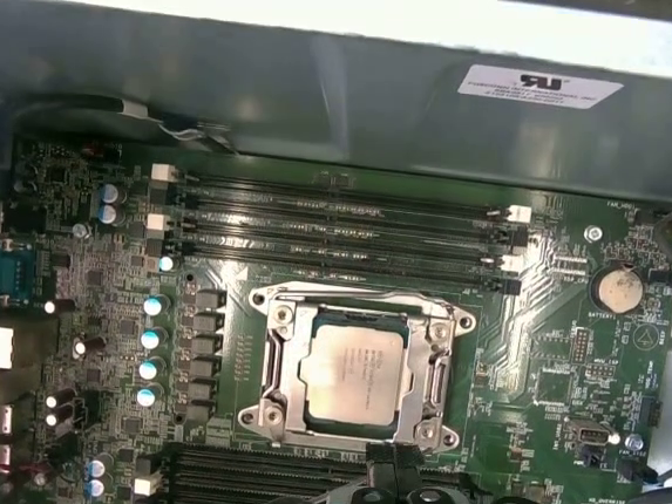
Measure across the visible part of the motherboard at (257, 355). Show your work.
Real size ≈ 28.8 cm
Opposite edges: (36, 349), (663, 366)
Size in the image = sqrt((663 - 36)^2 + (366 - 349)^2) = 627 px
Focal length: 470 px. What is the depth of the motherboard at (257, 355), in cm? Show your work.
Distance = focal length * real size / size in the image = 470 * 28.8 / 627 = 21.6 cm
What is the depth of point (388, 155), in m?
0.18
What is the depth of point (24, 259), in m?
0.21
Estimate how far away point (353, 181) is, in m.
0.21
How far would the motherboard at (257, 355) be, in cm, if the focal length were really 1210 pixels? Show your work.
Distance = focal length * real size / size in the image = 1210 * 28.8 / 627 = 55.6 cm
